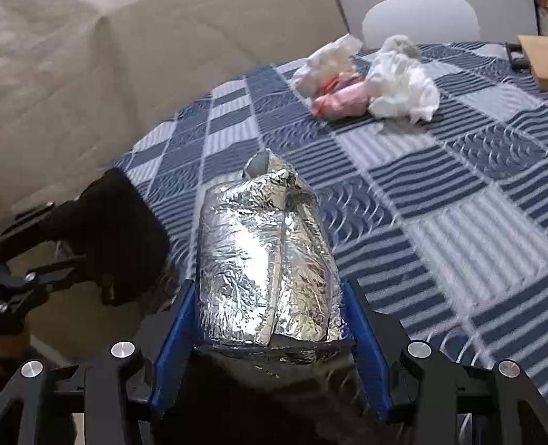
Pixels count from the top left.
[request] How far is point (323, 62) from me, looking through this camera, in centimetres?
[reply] 32.5cm.
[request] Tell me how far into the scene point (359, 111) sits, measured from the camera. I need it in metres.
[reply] 0.325m.
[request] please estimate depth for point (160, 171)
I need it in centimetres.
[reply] 41.8cm.
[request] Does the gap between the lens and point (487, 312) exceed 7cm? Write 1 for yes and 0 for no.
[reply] 1
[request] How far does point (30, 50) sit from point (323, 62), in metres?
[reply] 0.493m.
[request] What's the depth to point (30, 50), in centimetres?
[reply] 38.4cm.
